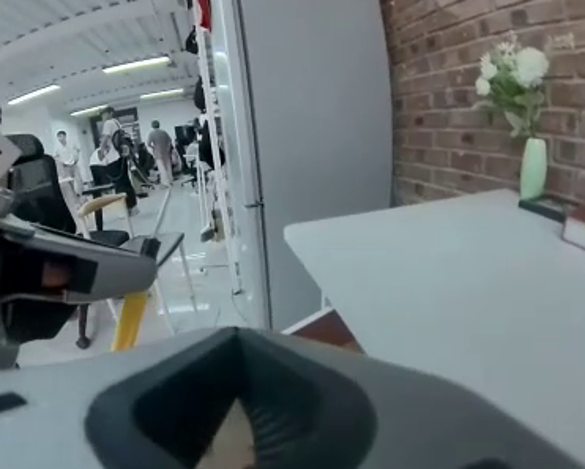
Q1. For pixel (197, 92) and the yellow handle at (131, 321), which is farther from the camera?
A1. Pixel (197, 92) is further away.

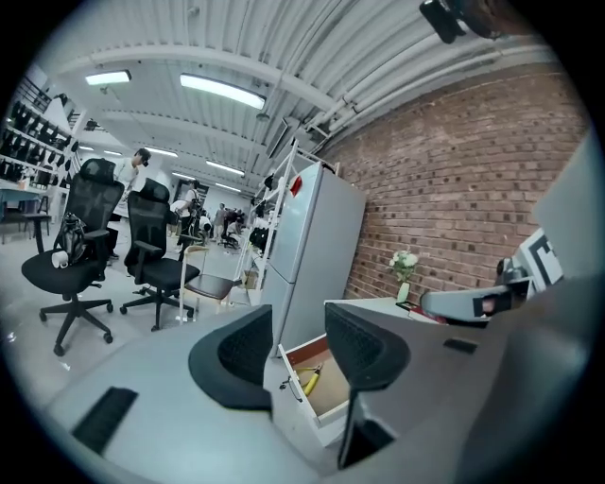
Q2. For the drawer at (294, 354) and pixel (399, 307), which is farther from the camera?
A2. Pixel (399, 307) is further away.

